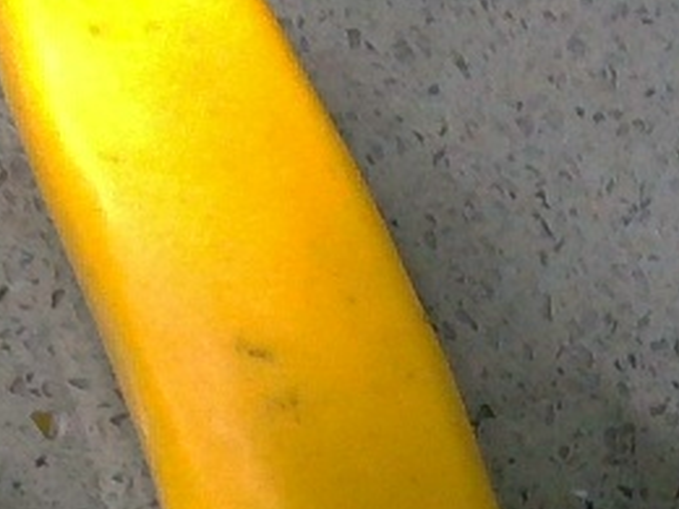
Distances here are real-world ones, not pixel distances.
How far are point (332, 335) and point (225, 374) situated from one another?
1.1cm

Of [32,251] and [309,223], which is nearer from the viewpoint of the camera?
[309,223]

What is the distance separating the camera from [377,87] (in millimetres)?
158

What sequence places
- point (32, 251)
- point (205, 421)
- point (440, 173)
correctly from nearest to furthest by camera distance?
1. point (205, 421)
2. point (32, 251)
3. point (440, 173)

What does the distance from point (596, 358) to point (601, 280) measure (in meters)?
0.01

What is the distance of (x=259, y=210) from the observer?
106mm

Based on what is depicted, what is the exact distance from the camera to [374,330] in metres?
0.10

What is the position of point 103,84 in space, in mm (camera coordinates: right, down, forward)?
(-25, -18, 108)

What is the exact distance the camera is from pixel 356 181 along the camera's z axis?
0.377ft

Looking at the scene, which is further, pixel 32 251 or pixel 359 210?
pixel 32 251

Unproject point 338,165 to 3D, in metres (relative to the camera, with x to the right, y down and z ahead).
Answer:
(0.000, -0.010, 0.113)

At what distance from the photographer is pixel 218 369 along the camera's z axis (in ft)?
0.33

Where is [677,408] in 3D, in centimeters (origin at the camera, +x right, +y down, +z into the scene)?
(4.8, 2.2, 15.6)

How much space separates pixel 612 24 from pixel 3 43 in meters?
0.10

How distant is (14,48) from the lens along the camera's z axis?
112mm

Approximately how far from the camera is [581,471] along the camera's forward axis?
5.83 inches

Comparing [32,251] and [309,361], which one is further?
[32,251]

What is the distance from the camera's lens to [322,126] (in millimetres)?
115

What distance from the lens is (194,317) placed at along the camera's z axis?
101 mm

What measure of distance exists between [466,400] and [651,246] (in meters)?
0.04

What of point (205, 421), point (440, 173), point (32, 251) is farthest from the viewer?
point (440, 173)
